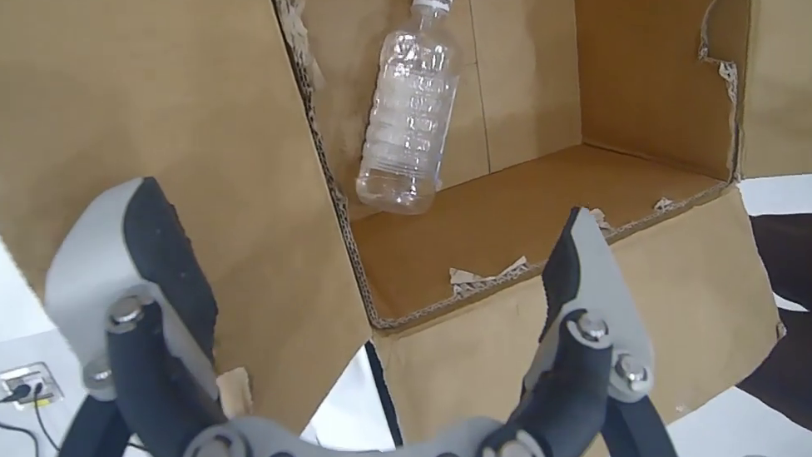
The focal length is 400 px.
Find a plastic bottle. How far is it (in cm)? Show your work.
Location: (418, 58)
Endpoints: (376, 88), (452, 102)
Span in pixels = sqrt((452 - 376)**2 + (102 - 88)**2) = 77 px
True span ~ 6.2 cm
Distance from the camera = focal length * true span / span in pixels = 400 * 6.2 / 77 = 32.2 cm
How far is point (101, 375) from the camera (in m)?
0.084
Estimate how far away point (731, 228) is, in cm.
28.1
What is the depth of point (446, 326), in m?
0.237
